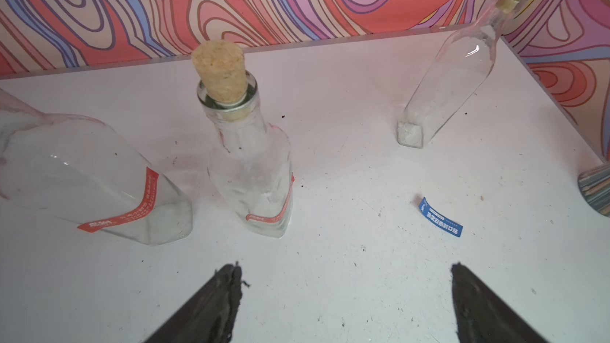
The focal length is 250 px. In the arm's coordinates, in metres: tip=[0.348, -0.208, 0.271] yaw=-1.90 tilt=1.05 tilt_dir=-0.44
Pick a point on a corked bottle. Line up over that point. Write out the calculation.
Corked bottle: pixel (460, 68)
Spot straight below the gripper: (303, 299)
Offset right in the image ≈ 0.160 m
Offset up in the image ≈ 0.219 m
Image right, in the arm's axes = (cos(yaw), sin(yaw)) = (cos(-1.90), sin(-1.90)) = (-0.323, -0.946)
Image up, in the arm's axes = (-sin(yaw), cos(yaw)) = (0.946, -0.323)
Move = offset right · image right + offset up · image up = 0.160 · (-0.323, -0.946) + 0.219 · (0.946, -0.323) = (0.155, -0.222) m
Target = tip + move = (0.348, -0.208) + (0.155, -0.222) = (0.503, -0.430) m
Distance to move = √(0.155² + (-0.222)²) = 0.271 m
Lined up before the move (within 0.02 m)? 0.271 ≥ 0.02, so no
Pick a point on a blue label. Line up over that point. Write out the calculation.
Blue label: pixel (433, 215)
Spot straight below the gripper: (303, 299)
Offset right in the image ≈ 0.196 m
Offset up in the image ≈ 0.107 m
Image right, in the arm's axes = (cos(yaw), sin(yaw)) = (cos(-1.90), sin(-1.90)) = (-0.323, -0.946)
Image up, in the arm's axes = (-sin(yaw), cos(yaw)) = (0.946, -0.323)
Move = offset right · image right + offset up · image up = 0.196 · (-0.323, -0.946) + 0.107 · (0.946, -0.323) = (0.038, -0.220) m
Target = tip + move = (0.348, -0.208) + (0.038, -0.220) = (0.386, -0.428) m
Distance to move = √(0.038² + (-0.220)²) = 0.223 m
Lined up before the move (within 0.02 m)? 0.223 ≥ 0.02, so no
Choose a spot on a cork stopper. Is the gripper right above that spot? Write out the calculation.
Cork stopper: pixel (217, 56)
Spot straight below the gripper: (303, 299)
Offset right in the image ≈ -0.062 m
Offset up in the image ≈ 0.082 m
Image right, in the arm's axes = (cos(yaw), sin(yaw)) = (cos(-1.90), sin(-1.90)) = (-0.323, -0.946)
Image up, in the arm's axes = (-sin(yaw), cos(yaw)) = (0.946, -0.323)
Move = offset right · image right + offset up · image up = -0.062 · (-0.323, -0.946) + 0.082 · (0.946, -0.323) = (0.098, 0.032) m
Target = tip + move = (0.348, -0.208) + (0.098, 0.032) = (0.446, -0.176) m
Distance to move = √(0.098² + 0.032²) = 0.103 m
Lined up (within 0.02 m)? 0.103 ≥ 0.02, so no
